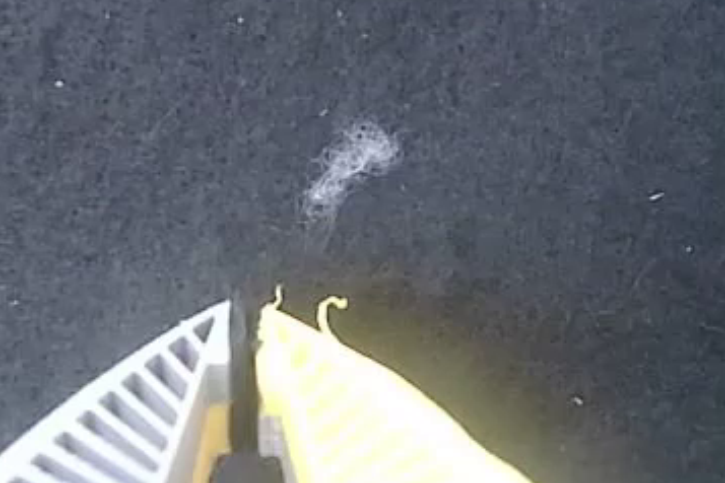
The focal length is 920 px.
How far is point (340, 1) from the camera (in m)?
0.157
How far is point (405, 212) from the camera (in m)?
0.153
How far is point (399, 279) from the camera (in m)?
0.151
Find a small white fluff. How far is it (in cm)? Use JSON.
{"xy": [350, 167], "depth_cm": 15.4}
